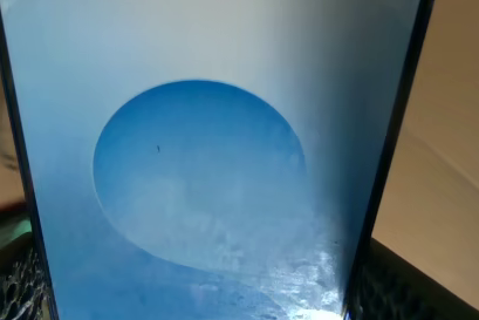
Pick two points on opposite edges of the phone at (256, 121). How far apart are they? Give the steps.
True size ≈ 7.4 cm
Endpoints: (12, 121), (399, 121)
Apparent size = 399 - 12 = 387 px
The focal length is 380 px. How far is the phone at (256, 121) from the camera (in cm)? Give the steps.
Distance from the camera = focal length * true size / apparent size = 380 * 7.4 / 387 = 7.3 cm
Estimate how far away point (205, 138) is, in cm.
7.4
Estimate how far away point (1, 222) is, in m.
0.431
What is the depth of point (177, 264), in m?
0.087
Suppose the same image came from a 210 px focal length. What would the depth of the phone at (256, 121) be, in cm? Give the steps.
Distance from the camera = focal length * true size / apparent size = 210 * 7.4 / 387 = 4.0 cm
